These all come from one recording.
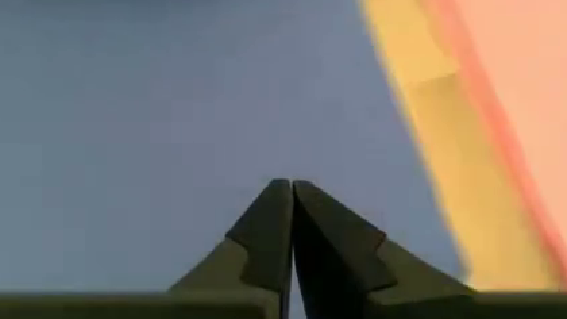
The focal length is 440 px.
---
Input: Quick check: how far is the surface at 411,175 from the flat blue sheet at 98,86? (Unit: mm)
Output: around 159 millimeters
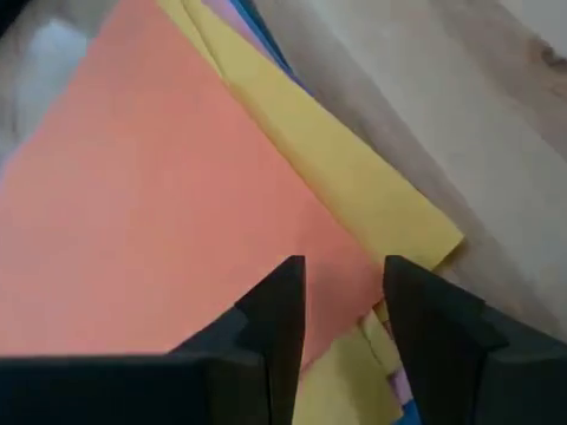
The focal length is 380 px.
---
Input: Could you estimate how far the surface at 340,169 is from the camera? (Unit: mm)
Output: around 128 millimeters
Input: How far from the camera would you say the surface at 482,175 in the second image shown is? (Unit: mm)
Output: around 105 millimeters
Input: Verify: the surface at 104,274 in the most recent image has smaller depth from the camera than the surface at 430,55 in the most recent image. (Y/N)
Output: N
